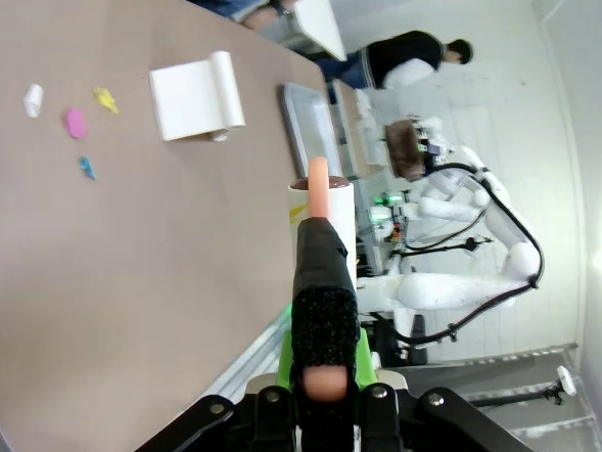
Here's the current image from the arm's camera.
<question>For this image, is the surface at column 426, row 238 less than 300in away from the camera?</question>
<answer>yes</answer>
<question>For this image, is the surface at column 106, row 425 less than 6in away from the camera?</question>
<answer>no</answer>
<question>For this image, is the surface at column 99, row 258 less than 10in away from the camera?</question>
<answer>no</answer>
